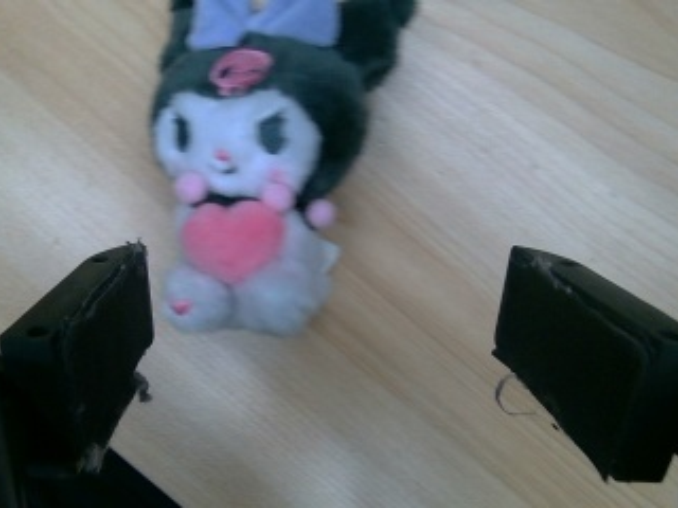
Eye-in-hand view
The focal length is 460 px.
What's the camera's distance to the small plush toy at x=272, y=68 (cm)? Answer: 13.5 cm
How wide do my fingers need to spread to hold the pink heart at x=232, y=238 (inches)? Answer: 1.2 in
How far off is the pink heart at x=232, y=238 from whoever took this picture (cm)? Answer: 13.5 cm
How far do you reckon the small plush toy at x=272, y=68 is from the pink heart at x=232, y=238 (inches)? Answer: 2.0 in
